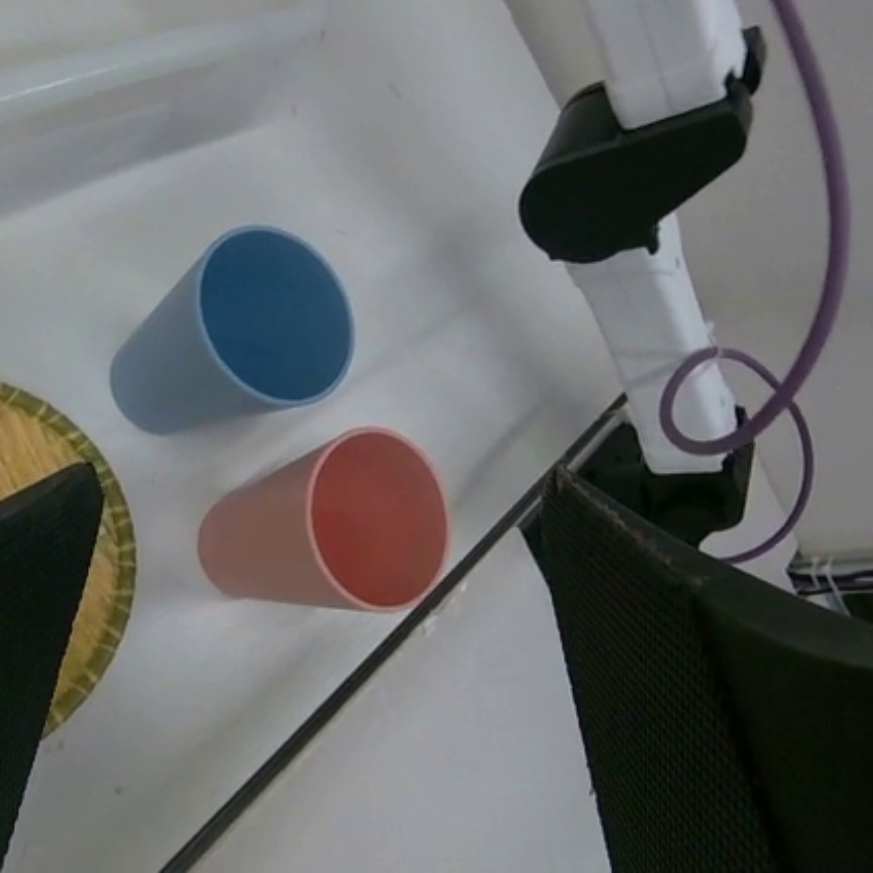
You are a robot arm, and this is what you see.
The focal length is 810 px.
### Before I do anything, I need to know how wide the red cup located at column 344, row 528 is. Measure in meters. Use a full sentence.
From the image, the width of the red cup located at column 344, row 528 is estimated at 0.07 meters.

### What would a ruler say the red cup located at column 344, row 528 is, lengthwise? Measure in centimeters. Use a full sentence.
The span of the red cup located at column 344, row 528 along its longest direction is 13 centimeters.

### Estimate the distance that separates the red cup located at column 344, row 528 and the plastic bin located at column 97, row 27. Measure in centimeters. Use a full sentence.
Taking depth into account, the red cup located at column 344, row 528 and the plastic bin located at column 97, row 27 are 34 centimeters apart.

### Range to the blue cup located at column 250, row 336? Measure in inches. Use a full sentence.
Along the camera's viewing axis, the blue cup located at column 250, row 336 is 17 inches out.

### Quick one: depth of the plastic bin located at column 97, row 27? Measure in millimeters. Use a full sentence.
From the viewpoint of this photo, the plastic bin located at column 97, row 27 is 502 millimeters away.

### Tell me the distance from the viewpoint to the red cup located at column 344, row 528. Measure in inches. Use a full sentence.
Relative to the camera, the red cup located at column 344, row 528 sits at a depth of 18 inches.

